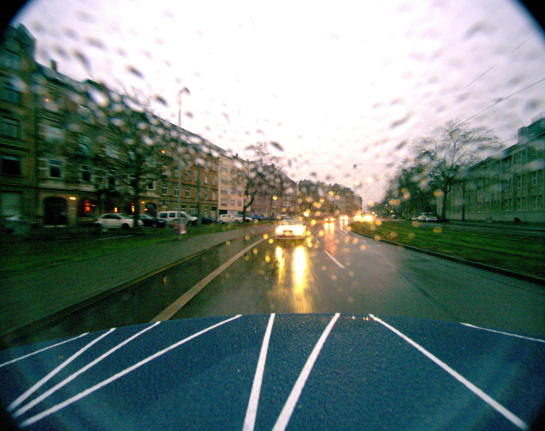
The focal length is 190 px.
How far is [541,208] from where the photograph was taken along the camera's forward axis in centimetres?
2608

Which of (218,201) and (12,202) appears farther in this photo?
(218,201)

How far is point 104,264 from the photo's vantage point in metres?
6.15

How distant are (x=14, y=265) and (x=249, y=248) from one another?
7.84 metres

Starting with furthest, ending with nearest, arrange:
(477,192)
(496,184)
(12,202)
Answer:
(477,192), (496,184), (12,202)

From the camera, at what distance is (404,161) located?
165 ft

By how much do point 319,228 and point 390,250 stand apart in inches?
610

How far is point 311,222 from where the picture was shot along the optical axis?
4070 centimetres

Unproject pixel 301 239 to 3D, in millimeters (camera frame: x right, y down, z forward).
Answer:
(1794, 1415, 12323)

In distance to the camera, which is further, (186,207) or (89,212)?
(186,207)

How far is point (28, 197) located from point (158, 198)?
13.5 meters

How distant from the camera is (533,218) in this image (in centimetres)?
2733

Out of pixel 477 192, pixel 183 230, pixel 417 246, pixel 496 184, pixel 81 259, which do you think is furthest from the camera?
pixel 477 192

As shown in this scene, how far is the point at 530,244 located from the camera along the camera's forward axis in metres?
9.34

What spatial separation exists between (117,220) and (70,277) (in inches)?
546

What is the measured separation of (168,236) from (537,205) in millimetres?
47028

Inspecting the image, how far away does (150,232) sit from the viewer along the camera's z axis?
1489 centimetres

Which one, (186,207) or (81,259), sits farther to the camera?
(186,207)

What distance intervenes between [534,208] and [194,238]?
45977mm

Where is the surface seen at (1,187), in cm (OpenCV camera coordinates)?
(-2552, -278, 1793)

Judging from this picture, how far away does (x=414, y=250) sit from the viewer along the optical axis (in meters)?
8.09

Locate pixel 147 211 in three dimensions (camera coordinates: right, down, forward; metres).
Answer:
(-19.79, -0.92, 30.05)

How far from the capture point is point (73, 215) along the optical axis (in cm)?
2238
